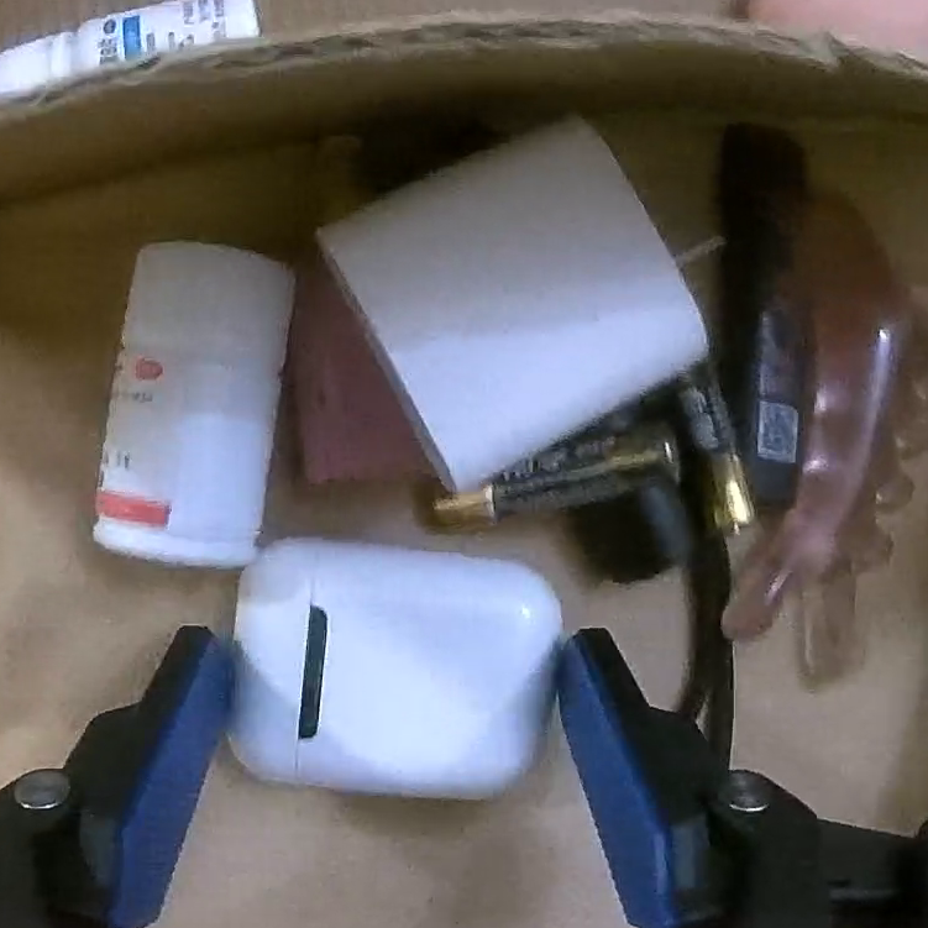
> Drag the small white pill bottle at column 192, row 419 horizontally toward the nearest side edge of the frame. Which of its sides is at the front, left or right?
left
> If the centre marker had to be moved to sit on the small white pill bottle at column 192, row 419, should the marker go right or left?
left
